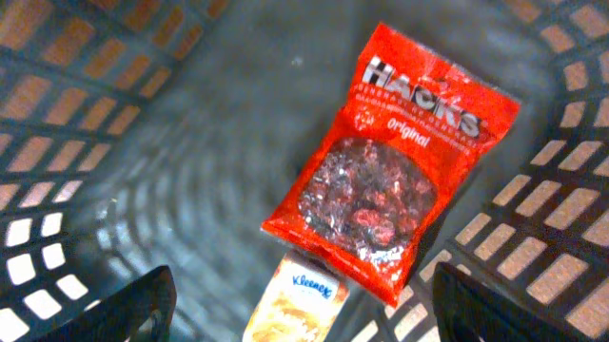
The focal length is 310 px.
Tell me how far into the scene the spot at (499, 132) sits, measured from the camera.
around 19.9 centimeters

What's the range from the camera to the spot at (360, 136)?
around 20.6 centimeters

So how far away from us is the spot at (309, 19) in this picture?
around 22.6 centimeters

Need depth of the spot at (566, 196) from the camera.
around 16.6 centimeters

